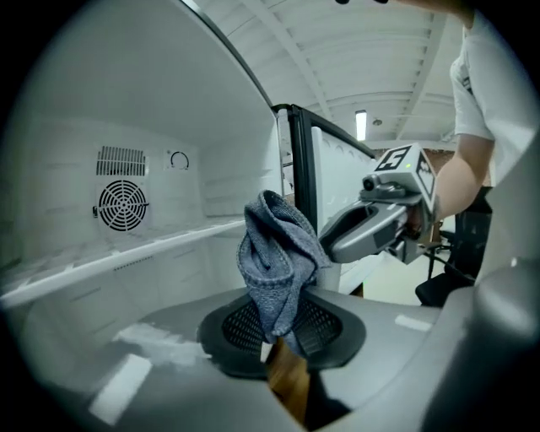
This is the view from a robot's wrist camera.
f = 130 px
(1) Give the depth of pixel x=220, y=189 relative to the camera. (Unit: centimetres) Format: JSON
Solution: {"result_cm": 26.5}
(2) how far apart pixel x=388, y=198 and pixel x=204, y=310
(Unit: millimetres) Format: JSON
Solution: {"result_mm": 213}
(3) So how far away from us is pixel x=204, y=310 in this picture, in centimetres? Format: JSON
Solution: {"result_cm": 6.2}
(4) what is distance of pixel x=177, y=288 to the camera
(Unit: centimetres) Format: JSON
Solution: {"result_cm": 21.6}
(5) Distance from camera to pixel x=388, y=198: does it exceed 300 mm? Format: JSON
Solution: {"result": false}
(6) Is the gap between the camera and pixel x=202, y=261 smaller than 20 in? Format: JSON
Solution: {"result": true}
